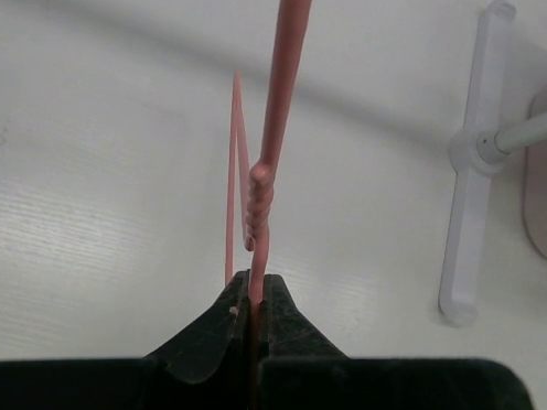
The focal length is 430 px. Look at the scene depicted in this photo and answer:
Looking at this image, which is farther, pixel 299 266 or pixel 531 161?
pixel 531 161

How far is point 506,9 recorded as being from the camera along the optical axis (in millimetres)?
503

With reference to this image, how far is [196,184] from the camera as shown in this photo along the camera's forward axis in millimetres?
364

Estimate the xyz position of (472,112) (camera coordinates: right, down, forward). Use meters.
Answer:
(0.218, -0.100, 0.476)

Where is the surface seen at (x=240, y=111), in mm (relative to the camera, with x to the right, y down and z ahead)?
(-29, -81, 385)

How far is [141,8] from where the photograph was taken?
1.233 feet

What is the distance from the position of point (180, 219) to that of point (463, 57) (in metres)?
0.373

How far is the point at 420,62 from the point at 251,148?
8.85 inches

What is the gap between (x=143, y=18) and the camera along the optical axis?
37.5cm

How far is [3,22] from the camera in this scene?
33.6 cm

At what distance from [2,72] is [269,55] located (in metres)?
0.219

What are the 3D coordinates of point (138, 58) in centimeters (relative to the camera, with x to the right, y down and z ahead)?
(-11.2, -12.1, 36.7)

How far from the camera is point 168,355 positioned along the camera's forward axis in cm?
7.9

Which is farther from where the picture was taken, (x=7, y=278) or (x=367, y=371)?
(x=7, y=278)

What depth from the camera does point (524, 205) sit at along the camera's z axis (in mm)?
491

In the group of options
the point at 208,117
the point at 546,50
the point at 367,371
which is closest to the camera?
the point at 367,371

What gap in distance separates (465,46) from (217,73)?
300 mm

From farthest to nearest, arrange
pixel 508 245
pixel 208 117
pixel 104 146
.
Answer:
pixel 508 245 > pixel 208 117 > pixel 104 146

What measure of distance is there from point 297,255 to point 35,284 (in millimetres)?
208

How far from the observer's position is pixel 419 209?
0.440 meters

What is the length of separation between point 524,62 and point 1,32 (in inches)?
21.77

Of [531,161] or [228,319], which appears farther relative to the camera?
[531,161]

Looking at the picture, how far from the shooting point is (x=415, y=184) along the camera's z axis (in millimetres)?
444
